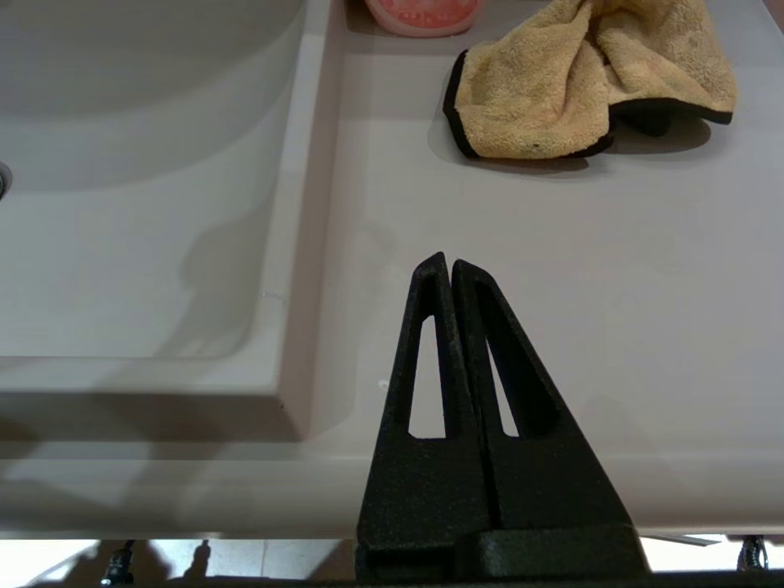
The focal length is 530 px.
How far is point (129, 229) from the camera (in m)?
0.370
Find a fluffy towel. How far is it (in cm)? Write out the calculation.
Position in the image: (604, 60)
Endpoints: (444, 106), (718, 44)
Size in pixels = √((718 - 444)² + (106 - 44)²) = 281 px
Actual size ≈ 18.2 cm
Depth = focal length · actual size / size in pixels = 530 · 18.2 / 281 = 34.3 cm
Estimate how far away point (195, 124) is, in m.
0.413
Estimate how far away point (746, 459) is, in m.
0.263
